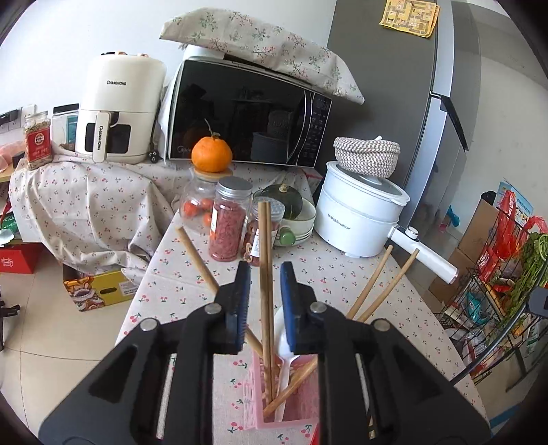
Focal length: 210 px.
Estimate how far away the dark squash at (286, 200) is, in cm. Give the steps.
Actual span ~ 8.9 cm
Edge pixels: (270, 185), (300, 212)
Apparent span = sqrt((300 - 270)**2 + (212 - 185)**2) = 40 px
Distance from the camera = focal length * actual span / apparent span = 210 * 8.9 / 40 = 46.7 cm
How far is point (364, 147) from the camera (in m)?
0.41
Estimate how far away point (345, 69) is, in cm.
48.8
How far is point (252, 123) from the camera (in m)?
0.50
